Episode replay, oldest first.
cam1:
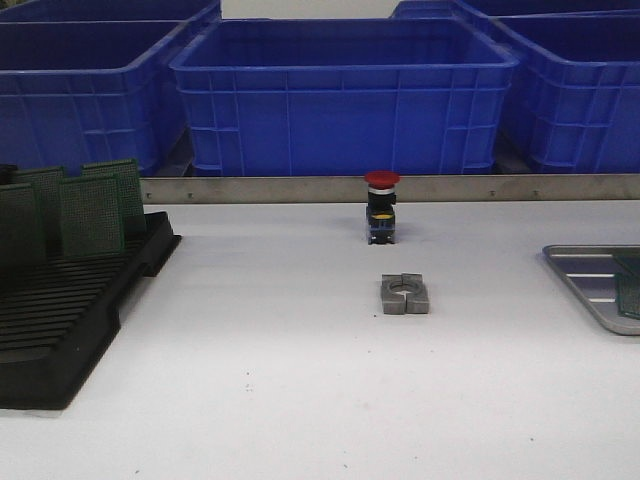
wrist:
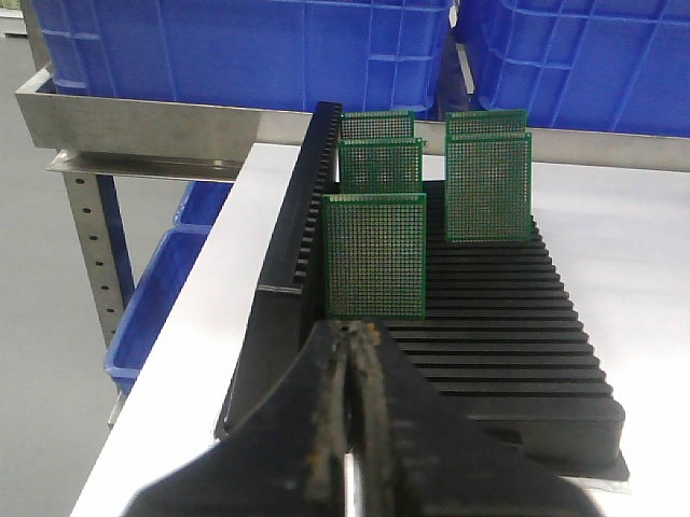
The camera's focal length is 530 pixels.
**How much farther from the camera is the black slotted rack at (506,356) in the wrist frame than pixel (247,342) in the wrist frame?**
Around 5.9 centimeters.

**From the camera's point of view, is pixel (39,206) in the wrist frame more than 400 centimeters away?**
No.

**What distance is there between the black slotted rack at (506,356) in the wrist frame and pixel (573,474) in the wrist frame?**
Around 6.3 centimeters.

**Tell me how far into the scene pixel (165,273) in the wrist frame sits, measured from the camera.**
Around 95.8 centimeters.

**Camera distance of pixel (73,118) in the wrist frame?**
Around 57.8 centimeters.

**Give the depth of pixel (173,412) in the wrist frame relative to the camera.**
Around 28.3 centimeters.

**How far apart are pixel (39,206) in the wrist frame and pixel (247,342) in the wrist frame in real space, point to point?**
Around 188.6 centimeters.

